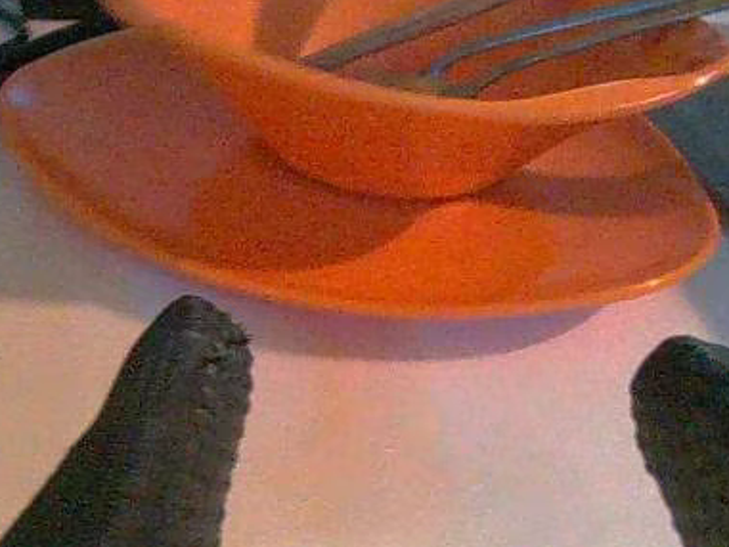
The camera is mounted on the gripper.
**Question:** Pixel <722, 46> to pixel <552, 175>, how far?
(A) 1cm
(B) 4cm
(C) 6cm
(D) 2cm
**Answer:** C

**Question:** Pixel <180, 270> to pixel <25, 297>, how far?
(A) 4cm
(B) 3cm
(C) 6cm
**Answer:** A

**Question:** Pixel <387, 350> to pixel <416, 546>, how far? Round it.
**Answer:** 6cm.

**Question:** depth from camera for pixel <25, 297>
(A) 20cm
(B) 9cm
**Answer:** A

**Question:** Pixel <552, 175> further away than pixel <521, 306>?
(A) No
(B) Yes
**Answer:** B

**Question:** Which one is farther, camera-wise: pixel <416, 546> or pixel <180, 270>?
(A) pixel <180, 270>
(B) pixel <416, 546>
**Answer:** A

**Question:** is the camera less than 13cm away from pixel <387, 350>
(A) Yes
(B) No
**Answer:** B

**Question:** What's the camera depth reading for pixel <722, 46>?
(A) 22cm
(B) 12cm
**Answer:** A

